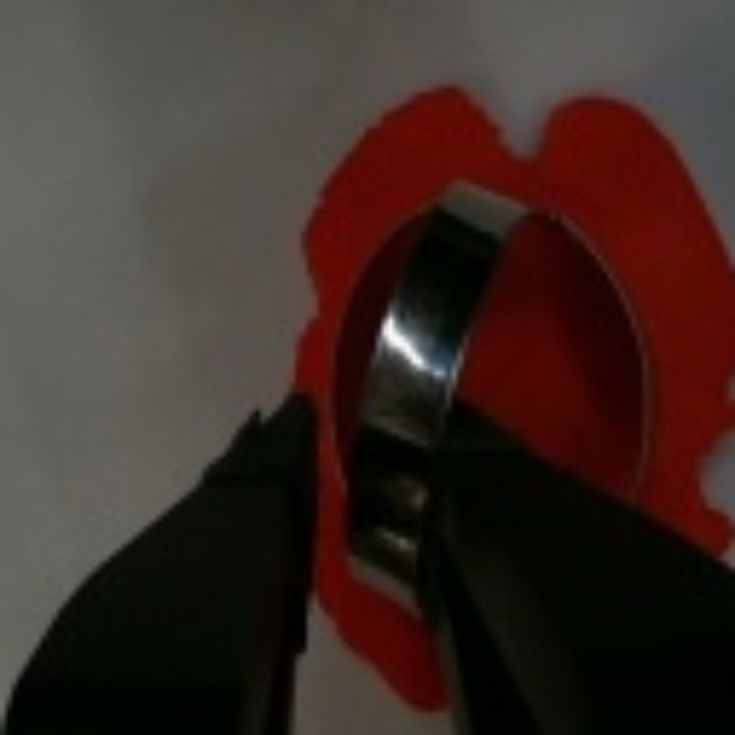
Point to the cookie cutter, then give the depth in centimetres.
=> (436, 315), 13.7 centimeters
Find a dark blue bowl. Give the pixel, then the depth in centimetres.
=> no dark blue bowl visible
camera to the spot at pixel (159, 280) distance pls
=> 24.1 centimeters
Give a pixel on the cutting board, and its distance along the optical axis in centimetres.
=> no cutting board in view
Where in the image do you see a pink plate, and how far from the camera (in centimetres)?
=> not in this picture
